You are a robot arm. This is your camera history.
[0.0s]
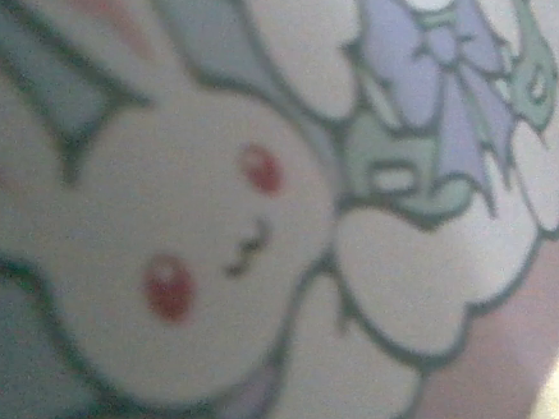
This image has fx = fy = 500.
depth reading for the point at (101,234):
4 cm
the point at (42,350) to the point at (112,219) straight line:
1 cm
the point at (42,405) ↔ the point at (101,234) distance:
1 cm
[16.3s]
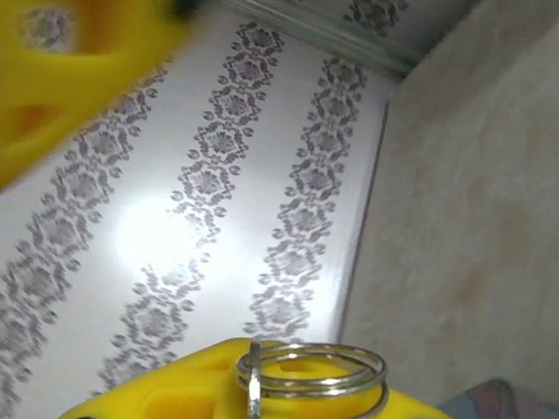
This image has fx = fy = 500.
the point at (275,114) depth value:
68 cm
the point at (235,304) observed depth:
58 cm
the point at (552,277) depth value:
31 cm
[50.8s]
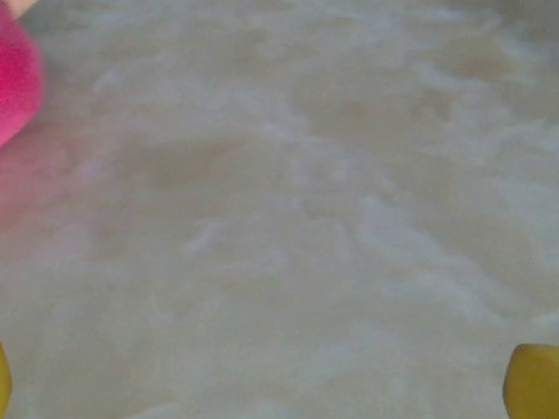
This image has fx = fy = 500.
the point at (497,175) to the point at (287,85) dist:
10 cm
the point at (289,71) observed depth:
24 cm
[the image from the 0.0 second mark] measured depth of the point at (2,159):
3 cm
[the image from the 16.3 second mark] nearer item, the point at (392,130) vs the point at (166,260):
The point at (166,260)
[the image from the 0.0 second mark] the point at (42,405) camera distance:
3 cm
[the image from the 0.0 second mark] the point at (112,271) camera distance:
4 cm
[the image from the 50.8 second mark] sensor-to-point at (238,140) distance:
21 cm
